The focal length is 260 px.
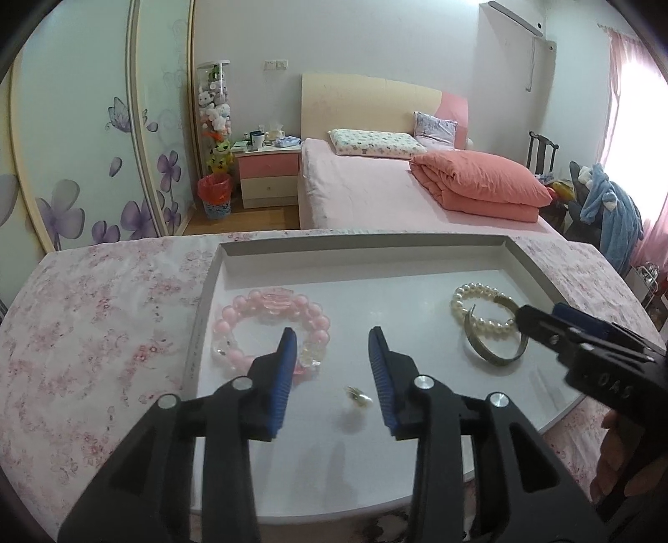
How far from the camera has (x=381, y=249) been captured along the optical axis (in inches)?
9.53

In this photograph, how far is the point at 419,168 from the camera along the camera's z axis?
1307 millimetres

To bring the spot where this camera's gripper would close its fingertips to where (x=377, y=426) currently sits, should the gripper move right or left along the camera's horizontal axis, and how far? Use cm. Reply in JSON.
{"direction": "right", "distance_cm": 2.7}

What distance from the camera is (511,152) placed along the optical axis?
82.70 inches

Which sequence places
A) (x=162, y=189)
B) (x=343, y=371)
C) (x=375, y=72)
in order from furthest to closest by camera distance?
(x=375, y=72) > (x=162, y=189) > (x=343, y=371)

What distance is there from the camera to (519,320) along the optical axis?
13.0cm

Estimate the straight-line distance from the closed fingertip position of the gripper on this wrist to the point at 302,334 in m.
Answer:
0.055

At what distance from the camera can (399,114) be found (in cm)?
175.3

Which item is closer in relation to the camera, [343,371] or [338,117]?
[343,371]

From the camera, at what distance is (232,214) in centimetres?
177.6

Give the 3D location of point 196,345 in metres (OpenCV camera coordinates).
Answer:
(-0.085, 0.046, 0.140)

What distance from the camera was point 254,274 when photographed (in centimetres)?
22.2

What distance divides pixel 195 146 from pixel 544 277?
7.308ft

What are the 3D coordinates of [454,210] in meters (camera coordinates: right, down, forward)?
(0.562, -0.289, 1.074)

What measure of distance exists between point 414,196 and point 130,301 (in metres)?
1.184

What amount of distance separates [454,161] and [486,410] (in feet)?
3.988

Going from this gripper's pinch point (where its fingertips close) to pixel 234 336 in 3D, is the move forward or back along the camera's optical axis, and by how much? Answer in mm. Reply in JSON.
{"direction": "forward", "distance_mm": 41}

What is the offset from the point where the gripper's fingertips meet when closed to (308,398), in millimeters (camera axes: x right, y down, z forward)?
(-15, 44, 17)

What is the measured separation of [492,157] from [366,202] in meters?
0.771

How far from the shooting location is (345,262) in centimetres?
23.8

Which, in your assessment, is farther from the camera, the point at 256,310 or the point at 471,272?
the point at 471,272

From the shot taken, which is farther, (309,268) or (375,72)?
(375,72)

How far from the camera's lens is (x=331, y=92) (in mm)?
1598

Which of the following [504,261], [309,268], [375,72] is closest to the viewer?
[309,268]

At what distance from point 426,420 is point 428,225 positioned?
38.55 inches

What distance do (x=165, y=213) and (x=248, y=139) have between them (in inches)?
33.95

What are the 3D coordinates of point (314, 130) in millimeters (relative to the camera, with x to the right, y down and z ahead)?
(-142, -1097, 1773)
